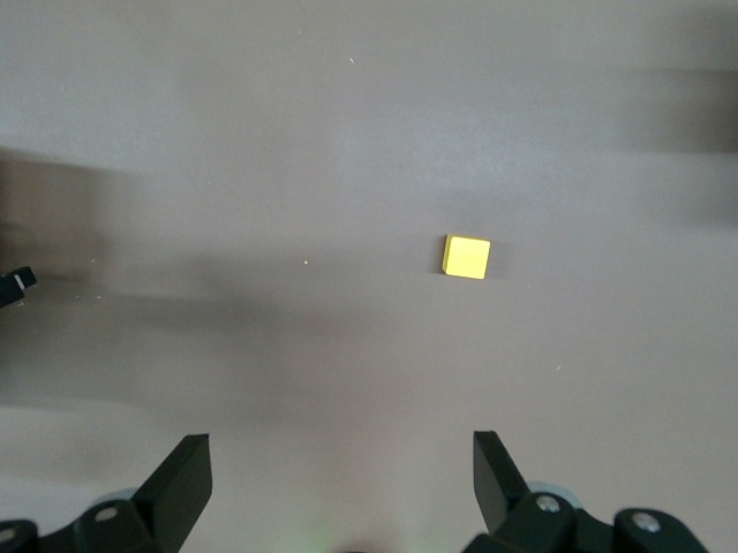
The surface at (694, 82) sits 566 mm from the camera.
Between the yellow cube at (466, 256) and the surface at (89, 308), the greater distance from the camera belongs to the surface at (89, 308).
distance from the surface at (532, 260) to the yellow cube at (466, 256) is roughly 109 mm
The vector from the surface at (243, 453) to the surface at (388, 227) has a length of 414 mm.
